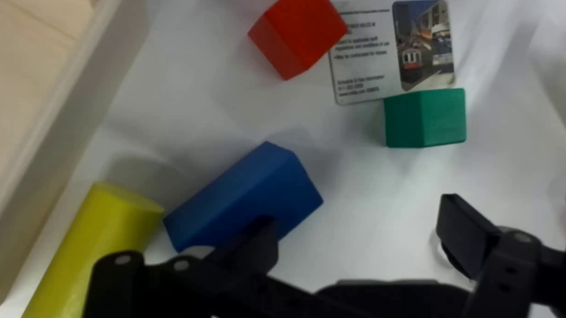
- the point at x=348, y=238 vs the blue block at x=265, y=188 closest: the blue block at x=265, y=188
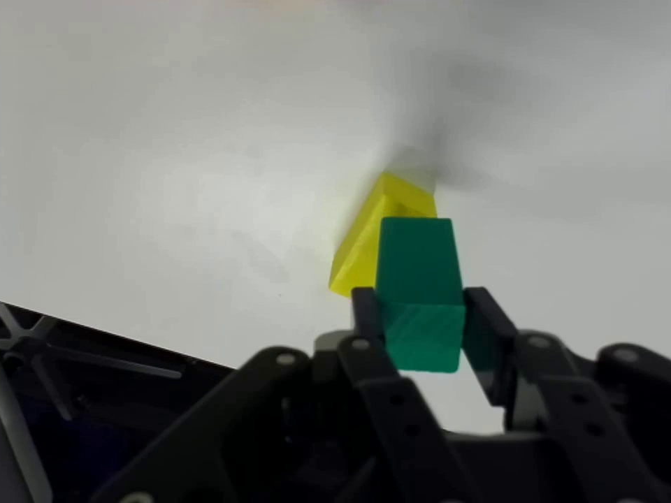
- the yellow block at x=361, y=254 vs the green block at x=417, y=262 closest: the green block
